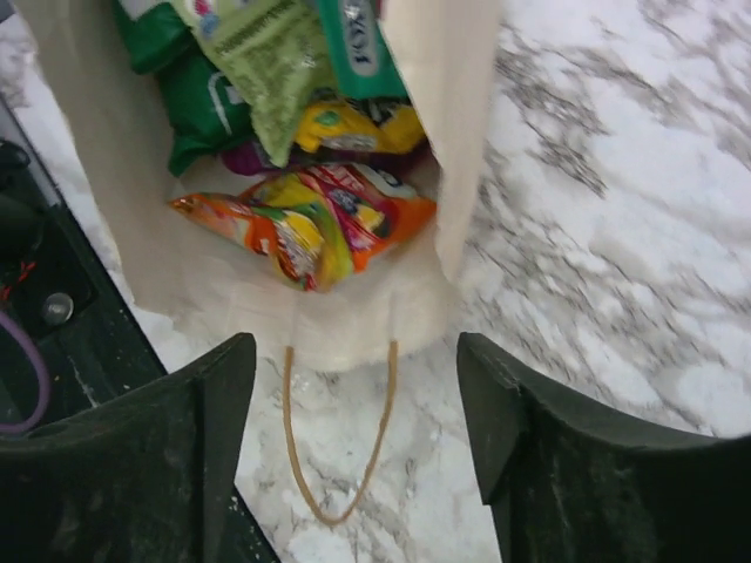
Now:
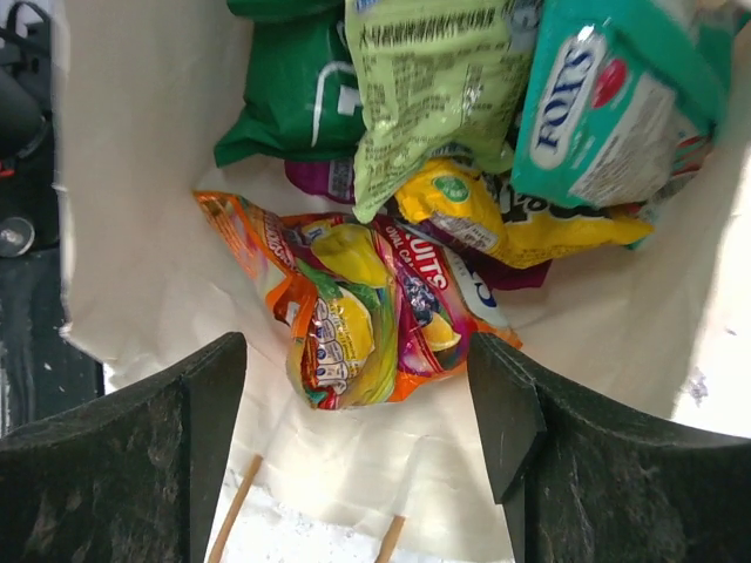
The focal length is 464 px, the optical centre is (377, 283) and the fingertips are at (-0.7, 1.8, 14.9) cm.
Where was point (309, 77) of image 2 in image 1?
[203, 91]
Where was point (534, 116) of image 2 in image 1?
[344, 47]
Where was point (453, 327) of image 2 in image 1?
[375, 209]
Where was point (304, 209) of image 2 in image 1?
[250, 184]
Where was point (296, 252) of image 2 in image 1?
[250, 205]
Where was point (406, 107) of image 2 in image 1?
[269, 80]
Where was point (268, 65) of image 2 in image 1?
[175, 97]
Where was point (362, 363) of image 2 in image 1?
[318, 250]
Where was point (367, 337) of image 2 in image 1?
[315, 234]
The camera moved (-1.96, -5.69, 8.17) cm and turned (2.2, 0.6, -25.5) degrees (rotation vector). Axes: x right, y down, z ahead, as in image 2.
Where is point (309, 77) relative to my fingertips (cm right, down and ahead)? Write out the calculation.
In image 1: (203, 91)
Lens distortion: too large to triangulate
Depth by eye ≈ 18.9 cm
Right of the camera = (x − centre x) × depth ÷ focal length = (309 − 377) × 18.9 ÷ 464 = -2.8 cm
Down from the camera = (y − centre y) × depth ÷ focal length = (77 − 283) × 18.9 ÷ 464 = -8.4 cm
From the fingertips = (right, down, depth) − fingertips = (-2.8, -8.4, 18.9) − (-0.7, 1.8, 14.9) = (-2.1, -10.2, 4.0) cm
If I closed now, would that point be between the fingertips? no
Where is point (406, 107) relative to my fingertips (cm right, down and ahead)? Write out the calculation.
In image 1: (269, 80)
Lens distortion: small
Without the rotation = (269, 80) rotated by (-2.2, -0.6, 25.5) degrees = (359, 73)
Disparity in x = 359 − 406 = -47 px
Pixels from centre = 359 − 377 = -18 px
Depth = (focal length × move right − pixels from centre × move ahead) ÷ disparity = (464 × (-1.96) − (-18) × 8.17) ÷ (-47) = (-909.44 − (-147.06)) ÷ (-47) = -762.38 ÷ (-47) = 16.2 cm
Right of the camera = (x − centre x) × depth ÷ focal length = (406 − 377) × 16.2 ÷ 464 = 1.0 cm
Down from the camera = (y − centre y) × depth ÷ focal length = (107 − 283) × 16.2 ÷ 464 = -6.1 cm
From the fingertips = (right, down, depth) − fingertips = (1.0, -6.1, 16.2) − (-0.7, 1.8, 14.9) = (1.7, -7.9, 1.3) cm
If I closed now, would that point be between the fingertips? no
